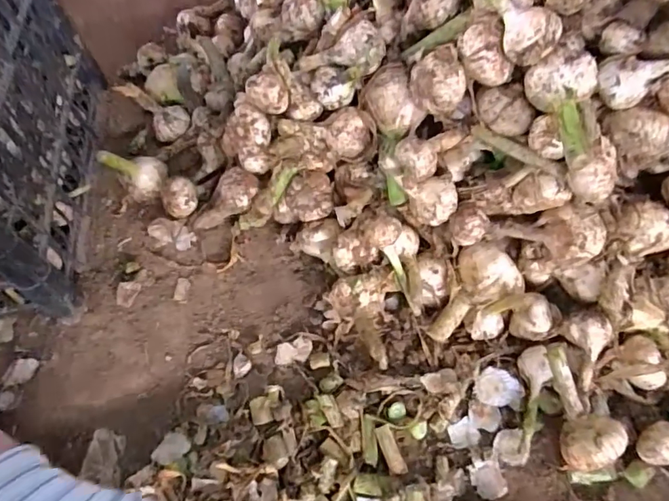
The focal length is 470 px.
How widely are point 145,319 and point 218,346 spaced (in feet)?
0.322

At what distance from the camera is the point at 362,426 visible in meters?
0.466

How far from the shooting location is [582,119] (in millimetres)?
369

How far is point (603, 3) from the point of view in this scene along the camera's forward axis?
0.399m

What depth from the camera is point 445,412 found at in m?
0.463

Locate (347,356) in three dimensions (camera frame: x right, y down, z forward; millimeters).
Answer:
(14, 116, 515)

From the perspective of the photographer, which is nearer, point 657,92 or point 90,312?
point 657,92

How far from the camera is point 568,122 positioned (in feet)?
1.205

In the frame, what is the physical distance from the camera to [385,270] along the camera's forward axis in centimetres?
49.3

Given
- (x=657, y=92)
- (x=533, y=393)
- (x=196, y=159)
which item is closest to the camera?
(x=657, y=92)

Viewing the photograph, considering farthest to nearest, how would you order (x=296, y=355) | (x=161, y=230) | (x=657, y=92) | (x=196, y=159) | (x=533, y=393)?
(x=196, y=159), (x=161, y=230), (x=296, y=355), (x=533, y=393), (x=657, y=92)

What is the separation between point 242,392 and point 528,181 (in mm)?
364

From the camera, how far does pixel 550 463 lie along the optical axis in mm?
443

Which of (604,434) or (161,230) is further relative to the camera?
(161,230)

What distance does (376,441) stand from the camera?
456 mm

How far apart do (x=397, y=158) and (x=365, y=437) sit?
0.903 feet

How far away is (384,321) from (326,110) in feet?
0.784

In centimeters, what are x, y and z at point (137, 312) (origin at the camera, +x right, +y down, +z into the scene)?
(-23.7, 7.4, 56.9)

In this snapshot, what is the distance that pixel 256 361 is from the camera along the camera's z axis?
527 mm

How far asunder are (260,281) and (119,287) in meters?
0.171

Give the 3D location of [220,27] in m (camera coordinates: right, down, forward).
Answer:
(-0.190, -0.370, 0.783)

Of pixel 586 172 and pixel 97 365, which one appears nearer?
pixel 586 172

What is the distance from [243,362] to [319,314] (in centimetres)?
10.1
